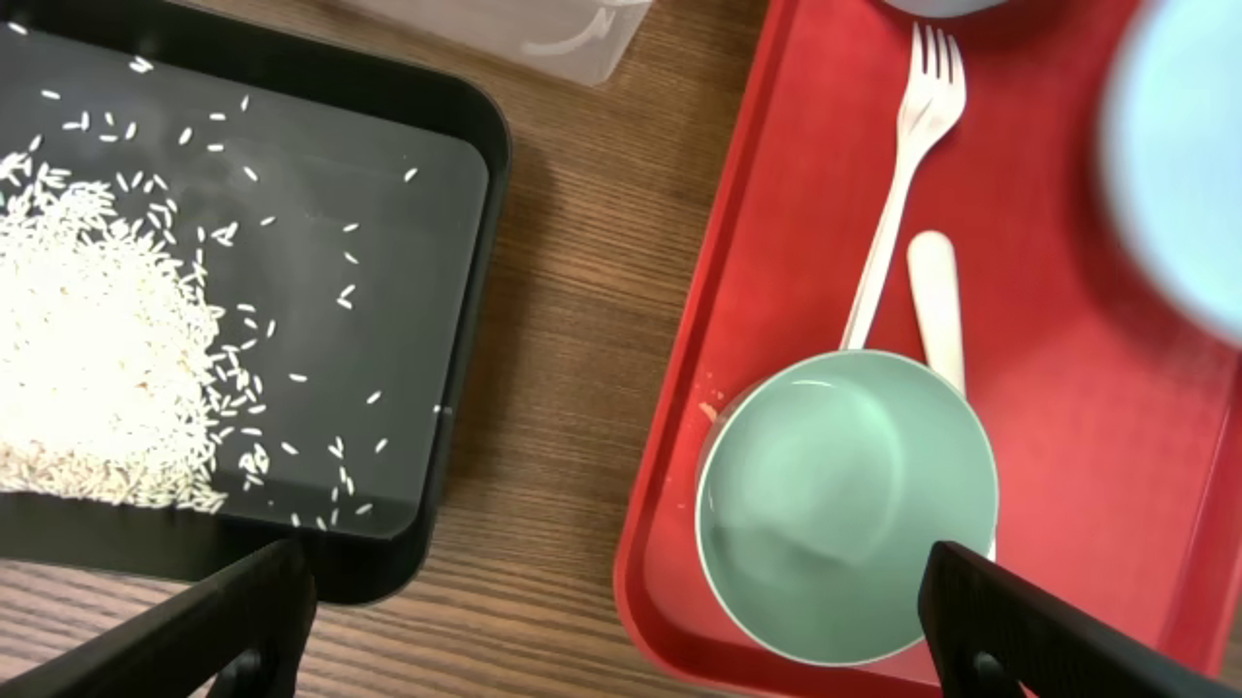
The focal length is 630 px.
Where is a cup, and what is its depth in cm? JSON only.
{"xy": [847, 472], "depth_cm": 27.6}
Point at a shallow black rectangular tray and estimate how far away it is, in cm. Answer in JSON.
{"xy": [84, 534], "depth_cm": 22.1}
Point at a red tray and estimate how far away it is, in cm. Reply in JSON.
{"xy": [1107, 388], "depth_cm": 30.1}
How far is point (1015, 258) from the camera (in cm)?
29.1
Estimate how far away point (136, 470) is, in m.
0.237
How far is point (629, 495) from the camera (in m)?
0.271
